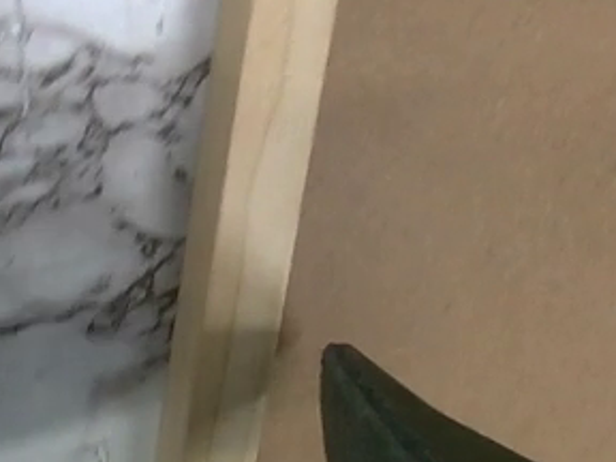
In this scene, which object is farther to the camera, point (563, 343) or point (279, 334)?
point (563, 343)

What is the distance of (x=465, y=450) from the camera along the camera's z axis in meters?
0.098

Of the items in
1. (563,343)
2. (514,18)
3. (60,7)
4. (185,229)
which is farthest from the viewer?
(563,343)

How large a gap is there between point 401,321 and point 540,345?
3.9 centimetres

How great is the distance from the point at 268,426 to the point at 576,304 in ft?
0.258

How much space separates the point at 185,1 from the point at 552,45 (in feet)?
0.264

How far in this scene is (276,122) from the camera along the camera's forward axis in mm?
150

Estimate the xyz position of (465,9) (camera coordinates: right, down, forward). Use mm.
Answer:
(30, -43, 172)

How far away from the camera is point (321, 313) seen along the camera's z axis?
0.572 feet

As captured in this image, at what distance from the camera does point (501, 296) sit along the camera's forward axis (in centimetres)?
19.5

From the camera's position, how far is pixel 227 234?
15.0 cm

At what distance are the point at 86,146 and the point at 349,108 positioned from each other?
0.169 feet

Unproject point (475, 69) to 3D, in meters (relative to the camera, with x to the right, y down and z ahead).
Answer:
(0.033, -0.032, 0.177)

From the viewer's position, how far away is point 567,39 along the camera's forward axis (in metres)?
0.184

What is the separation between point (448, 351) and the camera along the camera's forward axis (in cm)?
19.2

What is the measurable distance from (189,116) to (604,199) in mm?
100

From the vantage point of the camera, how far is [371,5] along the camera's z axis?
16.2 centimetres

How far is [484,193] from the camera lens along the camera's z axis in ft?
0.609

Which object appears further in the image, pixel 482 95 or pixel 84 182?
pixel 482 95

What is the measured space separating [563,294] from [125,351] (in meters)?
0.103

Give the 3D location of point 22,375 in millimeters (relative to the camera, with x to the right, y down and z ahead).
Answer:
(-54, 27, 152)

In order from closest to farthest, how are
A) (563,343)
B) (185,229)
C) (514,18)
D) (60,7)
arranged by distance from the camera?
1. (60,7)
2. (185,229)
3. (514,18)
4. (563,343)
